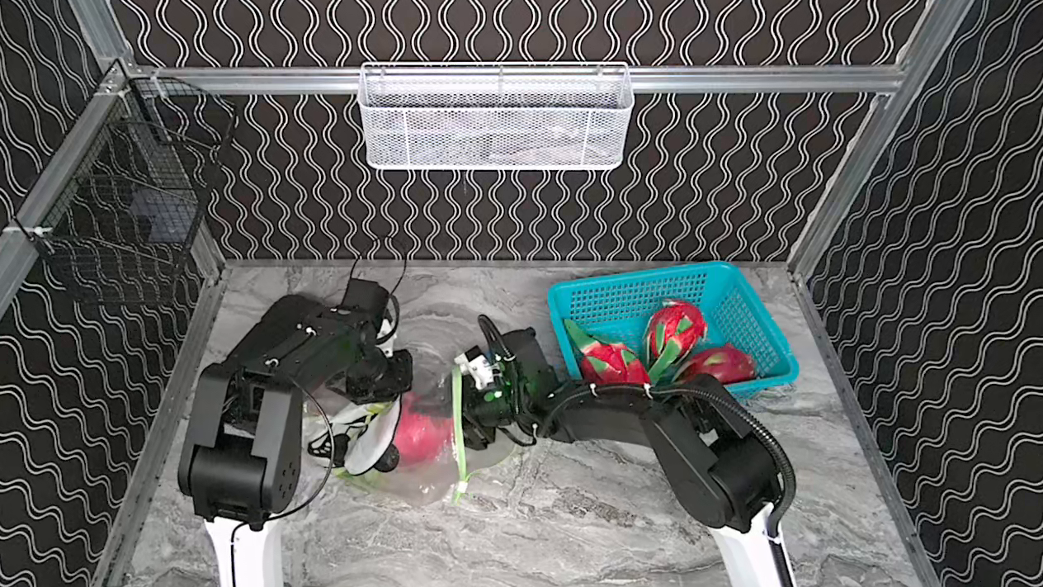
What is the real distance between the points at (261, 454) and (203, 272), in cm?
82.9
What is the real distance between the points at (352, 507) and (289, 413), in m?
0.420
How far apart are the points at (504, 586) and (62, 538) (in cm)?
60.0
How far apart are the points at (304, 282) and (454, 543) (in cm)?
59.6
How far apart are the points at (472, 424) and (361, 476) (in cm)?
18.4
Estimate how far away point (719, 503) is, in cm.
56.7
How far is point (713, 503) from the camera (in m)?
0.566
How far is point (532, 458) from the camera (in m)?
0.970
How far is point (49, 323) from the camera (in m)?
0.800
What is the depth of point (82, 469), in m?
0.871
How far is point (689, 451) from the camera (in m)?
0.582
